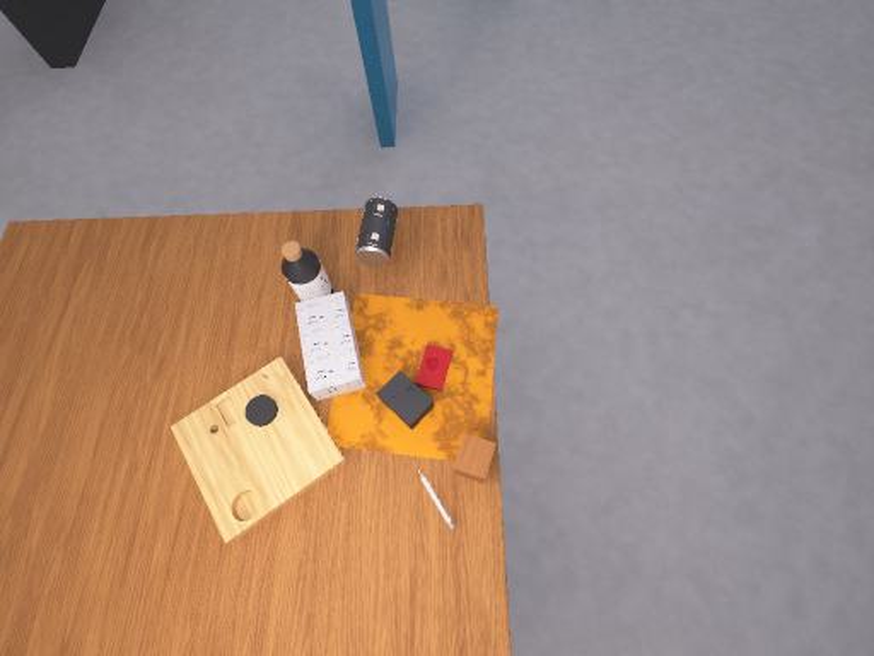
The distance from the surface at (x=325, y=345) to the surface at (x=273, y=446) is 18.1 cm.
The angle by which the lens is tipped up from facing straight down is 24°.
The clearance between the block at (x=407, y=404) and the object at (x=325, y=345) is 3.0 cm.
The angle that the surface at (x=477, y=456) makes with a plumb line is 90°.
